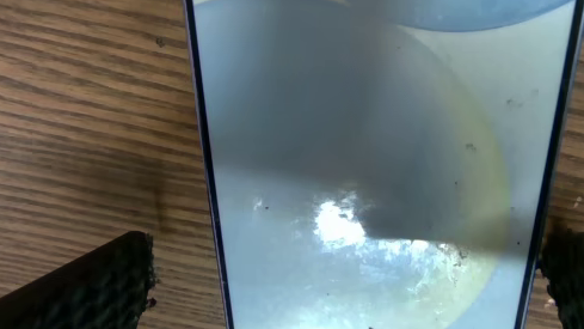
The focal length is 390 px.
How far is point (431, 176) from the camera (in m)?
0.087
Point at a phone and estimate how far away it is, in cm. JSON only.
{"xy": [374, 116], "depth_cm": 8.3}
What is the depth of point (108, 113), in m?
0.094
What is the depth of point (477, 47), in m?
0.077
